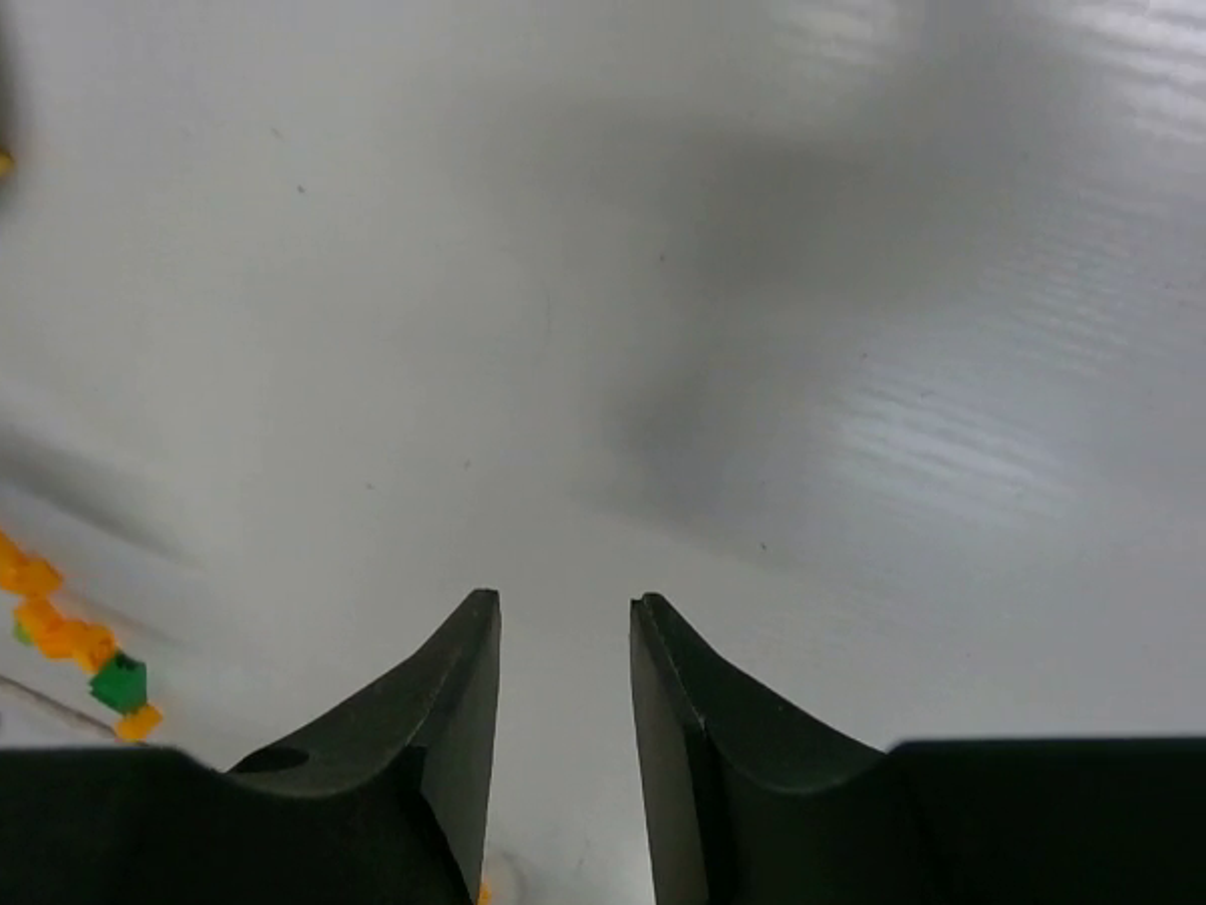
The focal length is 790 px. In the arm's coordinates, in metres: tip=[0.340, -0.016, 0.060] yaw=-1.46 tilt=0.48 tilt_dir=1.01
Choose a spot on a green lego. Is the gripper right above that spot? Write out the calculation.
Green lego: pixel (119, 681)
Where the gripper would land: (675, 429)
Gap right in the picture ≈ -0.261 m
Gap up in the picture ≈ -0.182 m
Picture right, in the arm's axes = (cos(yaw), sin(yaw)) = (cos(-1.46), sin(-1.46)) = (0.111, -0.994)
Picture up, in the arm's axes = (-sin(yaw), cos(yaw)) = (0.994, 0.111)
Move = gap right * picture right + gap up * picture up = -0.261 * (0.111, -0.994) + (-0.182) * (0.994, 0.111) = (-0.210, 0.239) m
Target = tip + move = (0.340, -0.016) + (-0.210, 0.239) = (0.130, 0.223) m
Length of the move = sqrt((-0.210)^2 + 0.239^2) = 0.318 m
Lined up (within 0.02 m)? 0.318 >= 0.02, so no
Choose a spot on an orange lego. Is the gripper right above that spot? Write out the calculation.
Orange lego: pixel (137, 723)
Where the gripper would land: (675, 429)
Gap right in the picture ≈ -0.266 m
Gap up in the picture ≈ -0.217 m
Picture right, in the arm's axes = (cos(yaw), sin(yaw)) = (cos(-1.46), sin(-1.46)) = (0.111, -0.994)
Picture up, in the arm's axes = (-sin(yaw), cos(yaw)) = (0.994, 0.111)
Move = gap right * picture right + gap up * picture up = -0.266 * (0.111, -0.994) + (-0.217) * (0.994, 0.111) = (-0.245, 0.240) m
Target = tip + move = (0.340, -0.016) + (-0.245, 0.240) = (0.095, 0.224) m
Length of the move = sqrt((-0.245)^2 + 0.240^2) = 0.343 m
Lined up (within 0.02 m)? 0.343 >= 0.02, so no
